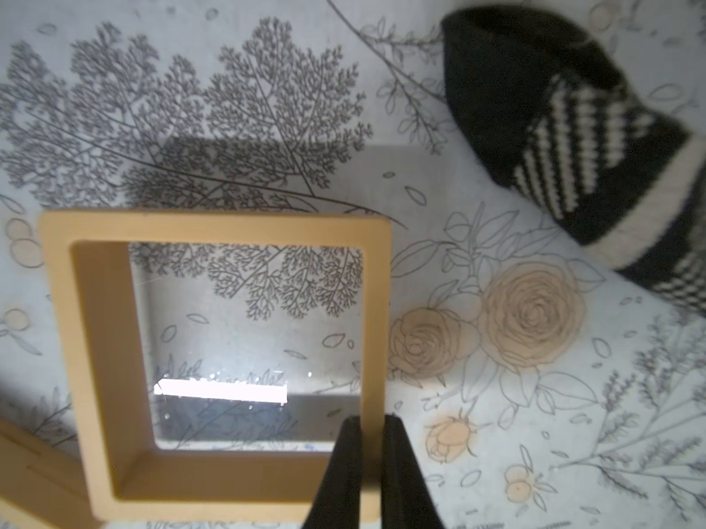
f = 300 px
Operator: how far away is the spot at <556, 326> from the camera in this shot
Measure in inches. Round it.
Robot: 4
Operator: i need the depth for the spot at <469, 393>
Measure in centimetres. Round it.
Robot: 11
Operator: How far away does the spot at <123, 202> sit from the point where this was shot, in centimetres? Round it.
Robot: 10
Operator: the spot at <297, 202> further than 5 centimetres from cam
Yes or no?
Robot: yes
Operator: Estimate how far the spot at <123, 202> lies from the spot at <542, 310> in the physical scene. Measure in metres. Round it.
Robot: 0.15
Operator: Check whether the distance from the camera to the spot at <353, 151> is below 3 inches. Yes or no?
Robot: no
